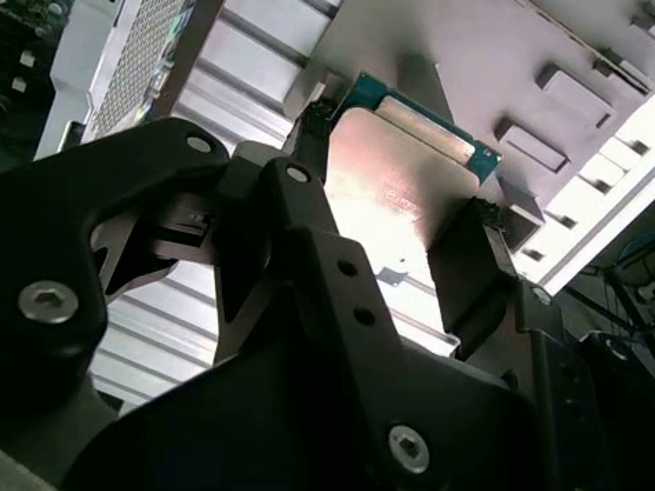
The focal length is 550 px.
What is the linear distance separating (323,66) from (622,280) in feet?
3.949

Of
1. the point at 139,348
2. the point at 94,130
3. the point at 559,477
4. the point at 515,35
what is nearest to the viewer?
the point at 559,477

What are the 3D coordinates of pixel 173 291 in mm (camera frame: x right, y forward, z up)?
(-141, 511, -42)

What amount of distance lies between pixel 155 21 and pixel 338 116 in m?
0.184

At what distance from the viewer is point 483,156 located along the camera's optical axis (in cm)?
14.0

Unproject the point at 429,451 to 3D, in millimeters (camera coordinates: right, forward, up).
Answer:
(12, 64, -24)

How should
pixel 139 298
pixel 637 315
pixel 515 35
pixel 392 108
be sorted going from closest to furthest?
1. pixel 392 108
2. pixel 515 35
3. pixel 139 298
4. pixel 637 315

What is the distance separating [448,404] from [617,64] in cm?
34.5

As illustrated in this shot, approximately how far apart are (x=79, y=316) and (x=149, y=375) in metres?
0.550

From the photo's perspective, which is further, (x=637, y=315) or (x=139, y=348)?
(x=637, y=315)

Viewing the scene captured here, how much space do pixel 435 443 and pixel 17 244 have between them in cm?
5.7

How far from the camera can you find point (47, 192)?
7.9 centimetres

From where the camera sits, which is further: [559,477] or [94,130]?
[94,130]

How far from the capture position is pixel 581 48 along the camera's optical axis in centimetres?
35.8

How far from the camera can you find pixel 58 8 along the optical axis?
346mm

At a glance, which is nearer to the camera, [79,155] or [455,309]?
[79,155]

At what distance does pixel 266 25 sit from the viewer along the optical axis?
37.0 centimetres

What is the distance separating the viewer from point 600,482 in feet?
0.238

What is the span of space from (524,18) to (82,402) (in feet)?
1.200

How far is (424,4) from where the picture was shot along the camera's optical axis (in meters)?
0.350

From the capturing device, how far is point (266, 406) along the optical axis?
7.0 centimetres

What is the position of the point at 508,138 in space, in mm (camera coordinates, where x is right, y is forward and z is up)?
(131, 387, 77)

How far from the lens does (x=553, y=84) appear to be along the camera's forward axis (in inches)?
14.28
